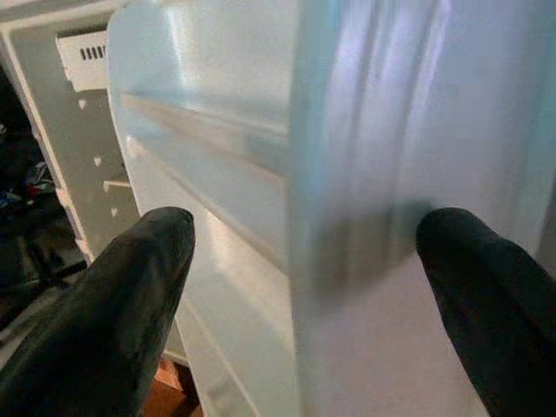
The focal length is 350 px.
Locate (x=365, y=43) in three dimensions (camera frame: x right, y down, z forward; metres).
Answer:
(0.019, -0.034, 0.074)

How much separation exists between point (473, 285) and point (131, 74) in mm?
293

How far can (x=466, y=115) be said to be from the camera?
0.09 meters

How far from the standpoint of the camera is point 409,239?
0.320 ft

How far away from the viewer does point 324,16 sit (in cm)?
7.3

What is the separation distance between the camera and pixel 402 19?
0.07 m

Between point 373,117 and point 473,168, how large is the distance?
0.04 m

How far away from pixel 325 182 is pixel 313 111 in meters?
0.02

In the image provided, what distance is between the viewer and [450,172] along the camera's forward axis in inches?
3.80

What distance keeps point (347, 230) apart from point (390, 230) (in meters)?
0.01

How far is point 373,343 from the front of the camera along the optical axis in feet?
0.35

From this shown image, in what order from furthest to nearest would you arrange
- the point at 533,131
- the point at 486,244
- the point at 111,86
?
1. the point at 111,86
2. the point at 533,131
3. the point at 486,244

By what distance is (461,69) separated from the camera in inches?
3.48

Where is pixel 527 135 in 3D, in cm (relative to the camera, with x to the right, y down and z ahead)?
(7.5, -2.1, 10.4)

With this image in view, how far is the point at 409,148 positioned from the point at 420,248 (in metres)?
0.03

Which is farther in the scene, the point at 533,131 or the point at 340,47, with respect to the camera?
the point at 533,131

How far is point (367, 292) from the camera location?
9.9 cm

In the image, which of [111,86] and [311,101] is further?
[111,86]

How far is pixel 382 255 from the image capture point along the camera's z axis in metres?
0.10

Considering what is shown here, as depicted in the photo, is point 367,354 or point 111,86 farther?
point 111,86

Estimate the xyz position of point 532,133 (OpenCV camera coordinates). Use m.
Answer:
(0.077, -0.021, 0.104)

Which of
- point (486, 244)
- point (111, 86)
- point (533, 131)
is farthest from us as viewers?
point (111, 86)

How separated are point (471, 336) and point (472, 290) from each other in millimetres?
10
